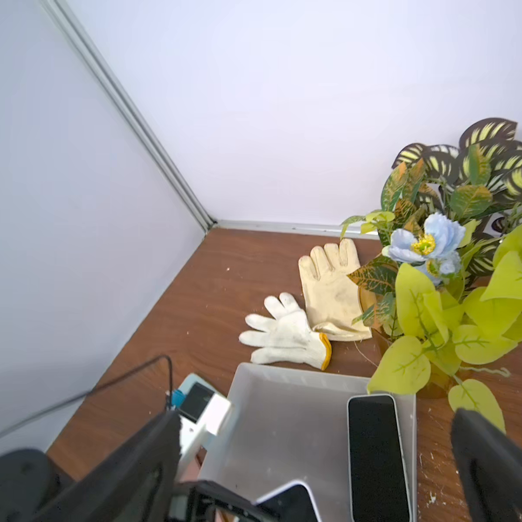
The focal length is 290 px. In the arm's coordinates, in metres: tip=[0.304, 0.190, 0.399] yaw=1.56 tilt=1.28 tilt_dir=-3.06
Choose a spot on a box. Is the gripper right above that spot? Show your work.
Box: pixel (280, 420)
Where the gripper would land: below the picture
Gap right in the picture ≈ -0.155 m
Gap up in the picture ≈ 0.144 m
Picture right, in the arm's axes = (cos(yaw), sin(yaw)) = (cos(1.56), sin(1.56)) = (0.011, 1.000)
Picture up, in the arm's axes = (-sin(yaw), cos(yaw)) = (-1.000, 0.011)
Move = gap right · picture right + gap up · picture up = -0.155 · (0.011, 1.000) + 0.144 · (-1.000, 0.011) = (-0.146, -0.153) m
Goal = tip + move = (0.304, 0.190) + (-0.146, -0.153) = (0.158, 0.037) m
Length of the move = √((-0.146)² + (-0.153)²) = 0.211 m
Lined up (within 0.02 m)? 0.211 ≥ 0.02, so no
